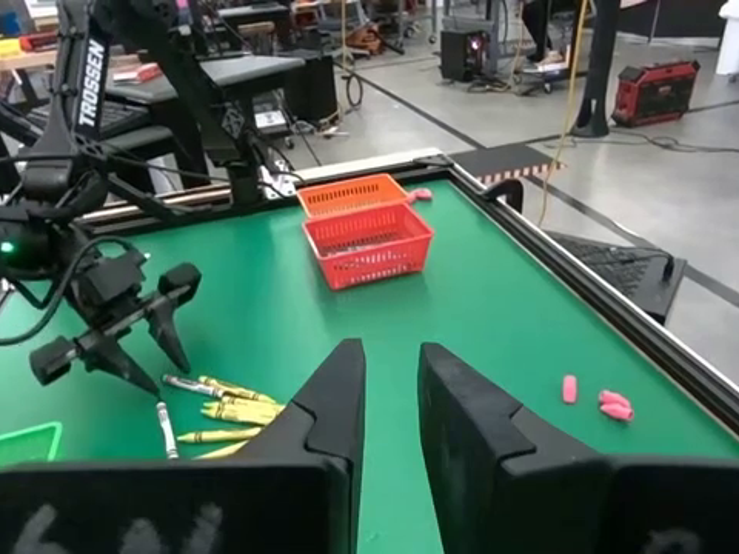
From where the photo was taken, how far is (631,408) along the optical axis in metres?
0.451

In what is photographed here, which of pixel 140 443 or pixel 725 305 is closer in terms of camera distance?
pixel 140 443

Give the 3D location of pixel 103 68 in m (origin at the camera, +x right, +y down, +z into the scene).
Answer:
(-0.278, -0.219, 0.507)

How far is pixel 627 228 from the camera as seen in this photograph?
7.687 ft

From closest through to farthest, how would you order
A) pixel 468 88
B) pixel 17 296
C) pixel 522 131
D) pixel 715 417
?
pixel 715 417
pixel 17 296
pixel 522 131
pixel 468 88

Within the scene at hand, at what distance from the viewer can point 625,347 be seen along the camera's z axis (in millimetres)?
517

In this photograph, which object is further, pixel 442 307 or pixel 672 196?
pixel 672 196

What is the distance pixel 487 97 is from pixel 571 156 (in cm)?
129.2

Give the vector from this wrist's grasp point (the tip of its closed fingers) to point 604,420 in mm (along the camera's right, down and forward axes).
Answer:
(198, 106, 332)

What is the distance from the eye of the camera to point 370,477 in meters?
0.406

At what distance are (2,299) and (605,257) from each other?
3.983ft

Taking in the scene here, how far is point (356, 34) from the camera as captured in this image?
5207 mm

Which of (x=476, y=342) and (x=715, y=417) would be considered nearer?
(x=715, y=417)

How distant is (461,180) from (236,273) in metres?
0.423

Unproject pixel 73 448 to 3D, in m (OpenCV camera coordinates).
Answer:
(-0.276, 0.159, 0.447)

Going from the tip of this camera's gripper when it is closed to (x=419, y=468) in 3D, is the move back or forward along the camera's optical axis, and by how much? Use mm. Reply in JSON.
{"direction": "forward", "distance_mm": 302}

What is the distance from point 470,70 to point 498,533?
501.7 centimetres

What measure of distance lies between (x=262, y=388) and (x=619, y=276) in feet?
3.130

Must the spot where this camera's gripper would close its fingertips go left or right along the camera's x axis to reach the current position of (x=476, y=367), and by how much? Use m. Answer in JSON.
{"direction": "right", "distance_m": 0.102}

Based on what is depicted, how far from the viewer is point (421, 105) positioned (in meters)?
4.056

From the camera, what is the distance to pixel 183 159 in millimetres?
1179

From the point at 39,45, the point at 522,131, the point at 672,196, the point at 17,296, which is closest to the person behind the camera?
the point at 17,296

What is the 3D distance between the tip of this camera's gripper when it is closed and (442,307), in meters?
0.492

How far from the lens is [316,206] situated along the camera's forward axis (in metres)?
0.784

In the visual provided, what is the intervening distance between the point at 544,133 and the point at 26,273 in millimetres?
3384

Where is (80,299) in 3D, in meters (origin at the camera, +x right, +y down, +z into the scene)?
(-0.278, 0.021, 0.464)

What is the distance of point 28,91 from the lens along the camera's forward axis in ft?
7.494
